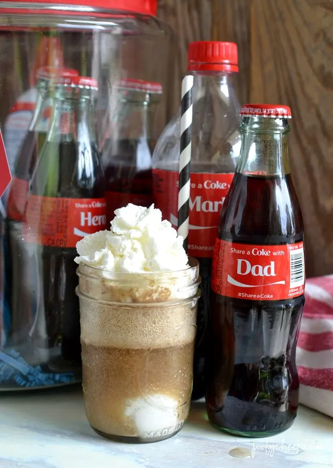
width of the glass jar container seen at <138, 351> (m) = 0.06
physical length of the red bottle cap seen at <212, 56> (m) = 0.03
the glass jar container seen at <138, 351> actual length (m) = 0.09
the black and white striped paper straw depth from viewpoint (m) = 0.53
